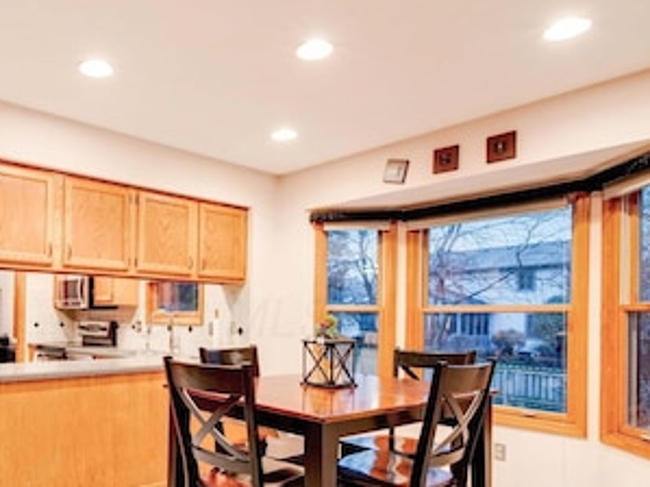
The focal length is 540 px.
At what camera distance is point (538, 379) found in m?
3.89

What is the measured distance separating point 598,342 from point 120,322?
12.7 ft

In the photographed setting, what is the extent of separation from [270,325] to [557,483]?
2.26m

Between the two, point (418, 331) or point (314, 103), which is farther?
point (418, 331)

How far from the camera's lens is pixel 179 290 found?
15.6 feet

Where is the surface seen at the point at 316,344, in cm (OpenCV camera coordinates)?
(-6, 50, 264)

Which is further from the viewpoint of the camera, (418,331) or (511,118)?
(418,331)

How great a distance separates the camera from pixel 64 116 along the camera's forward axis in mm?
3214

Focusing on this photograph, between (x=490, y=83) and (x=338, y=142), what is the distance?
1112 millimetres

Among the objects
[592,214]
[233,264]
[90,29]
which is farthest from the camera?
[233,264]

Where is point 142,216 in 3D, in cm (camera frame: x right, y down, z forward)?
(-131, -19, 372)

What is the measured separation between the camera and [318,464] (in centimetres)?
179

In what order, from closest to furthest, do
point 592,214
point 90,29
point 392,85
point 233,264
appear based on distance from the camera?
point 90,29 → point 392,85 → point 592,214 → point 233,264

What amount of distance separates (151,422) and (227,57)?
2296 millimetres

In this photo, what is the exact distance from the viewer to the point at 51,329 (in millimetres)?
5298

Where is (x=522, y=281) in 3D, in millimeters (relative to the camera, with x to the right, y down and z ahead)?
(1241, 292, 4029)

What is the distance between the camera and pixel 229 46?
8.51 feet

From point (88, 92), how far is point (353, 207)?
2.24m

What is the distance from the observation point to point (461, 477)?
2233mm

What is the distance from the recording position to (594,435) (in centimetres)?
356

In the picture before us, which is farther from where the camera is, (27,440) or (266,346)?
(266,346)

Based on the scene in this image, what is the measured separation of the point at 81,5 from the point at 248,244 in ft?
8.71

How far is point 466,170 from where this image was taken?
12.3 feet
